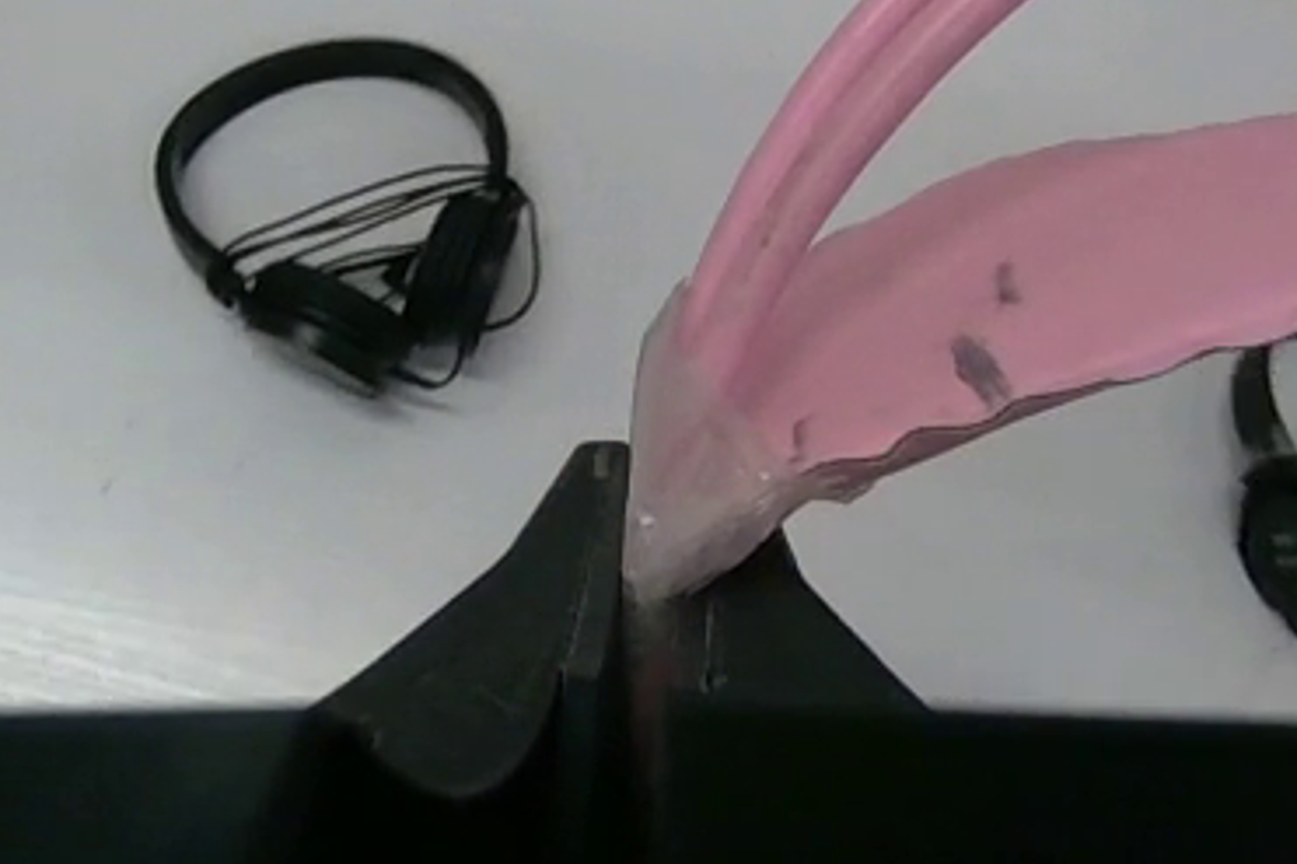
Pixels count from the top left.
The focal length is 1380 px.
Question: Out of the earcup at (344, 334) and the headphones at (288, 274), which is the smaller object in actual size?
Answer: earcup

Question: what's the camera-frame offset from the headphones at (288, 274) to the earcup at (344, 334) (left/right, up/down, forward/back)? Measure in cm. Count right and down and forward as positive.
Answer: [2.1, 2.3, 0.3]

